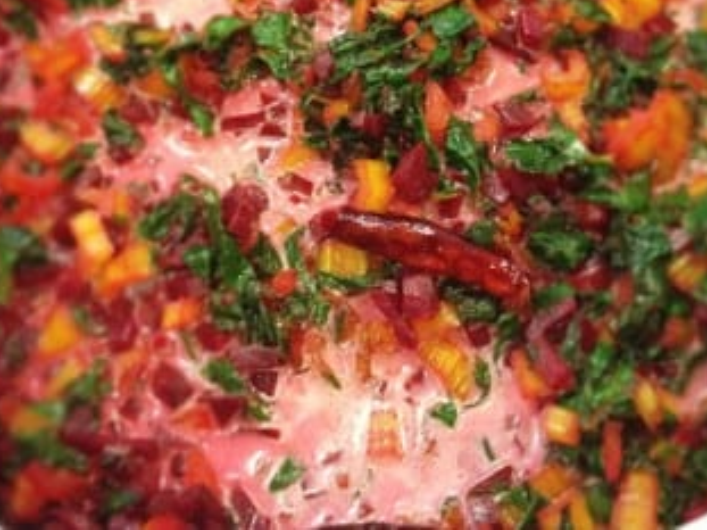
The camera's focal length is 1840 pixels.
The dried red chili pepper located at column 428, row 251: how long?
Answer: Around 5.2 centimetres.
4.3 centimetres of clearance, enough for the orange vegetable piece located at column 651, row 137?
Answer: Yes.
open gripper how much for the dried red chili pepper located at column 428, row 251?
Answer: Around 1.1 centimetres.
Okay, the dried red chili pepper located at column 428, row 251 versus the orange vegetable piece located at column 651, row 137: which one's closer to the camera?
Answer: The dried red chili pepper.
